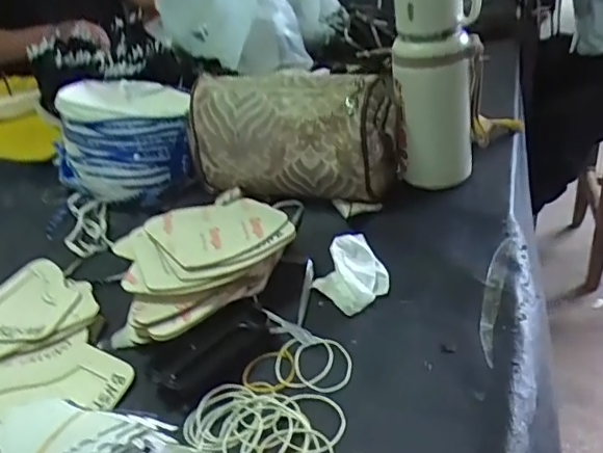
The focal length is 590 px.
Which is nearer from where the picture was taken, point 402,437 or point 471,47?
point 402,437

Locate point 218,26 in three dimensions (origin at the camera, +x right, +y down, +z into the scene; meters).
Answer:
(-0.144, -0.348, 1.019)

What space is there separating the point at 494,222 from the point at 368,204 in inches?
5.37

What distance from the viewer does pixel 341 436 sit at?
431 millimetres

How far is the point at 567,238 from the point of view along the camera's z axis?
192.4cm

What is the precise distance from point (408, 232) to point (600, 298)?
1.28m

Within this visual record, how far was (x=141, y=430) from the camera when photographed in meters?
0.37

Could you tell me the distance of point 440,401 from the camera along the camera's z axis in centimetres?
44.4

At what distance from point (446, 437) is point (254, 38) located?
2.888 feet

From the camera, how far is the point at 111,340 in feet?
1.84

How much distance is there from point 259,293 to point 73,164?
1.136ft

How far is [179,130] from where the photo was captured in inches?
28.72

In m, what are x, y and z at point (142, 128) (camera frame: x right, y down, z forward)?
(-0.193, -0.119, 0.712)

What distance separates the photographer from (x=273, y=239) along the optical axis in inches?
22.37

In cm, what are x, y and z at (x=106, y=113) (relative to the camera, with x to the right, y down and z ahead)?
(-23.8, -13.8, 71.6)

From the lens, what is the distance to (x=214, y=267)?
0.55 metres

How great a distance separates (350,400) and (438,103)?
369mm

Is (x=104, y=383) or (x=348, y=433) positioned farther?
(x=104, y=383)

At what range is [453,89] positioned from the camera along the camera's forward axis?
2.084ft

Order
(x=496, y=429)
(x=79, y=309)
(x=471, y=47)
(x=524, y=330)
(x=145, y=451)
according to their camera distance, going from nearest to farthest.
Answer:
(x=145, y=451)
(x=496, y=429)
(x=524, y=330)
(x=79, y=309)
(x=471, y=47)

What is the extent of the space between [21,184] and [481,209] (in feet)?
2.08

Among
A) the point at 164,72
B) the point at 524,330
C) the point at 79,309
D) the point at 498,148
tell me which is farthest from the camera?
the point at 164,72

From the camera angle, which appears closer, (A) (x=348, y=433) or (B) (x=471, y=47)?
(A) (x=348, y=433)
